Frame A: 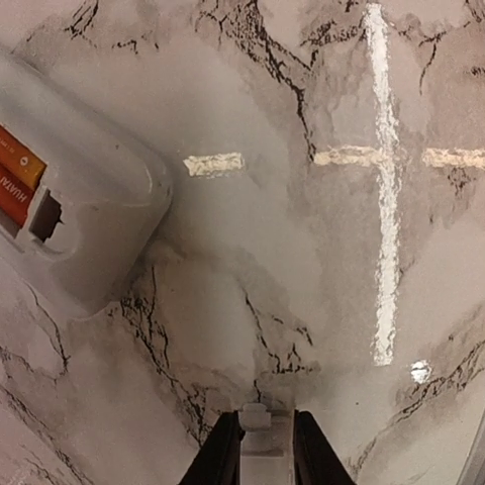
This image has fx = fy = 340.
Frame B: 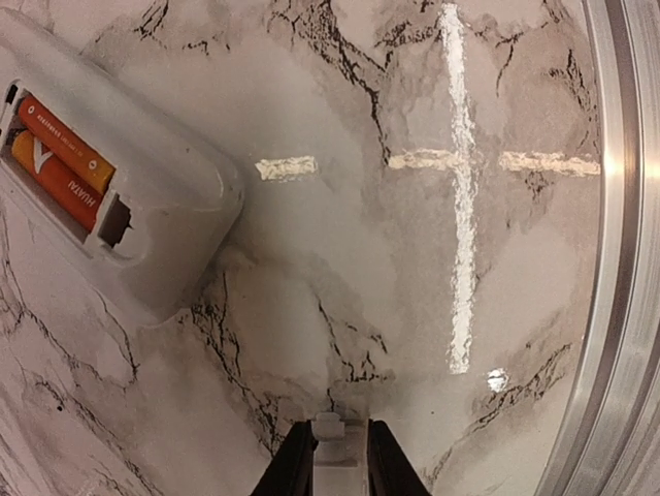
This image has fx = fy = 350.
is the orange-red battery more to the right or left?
left

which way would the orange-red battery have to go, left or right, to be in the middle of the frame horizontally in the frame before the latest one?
right

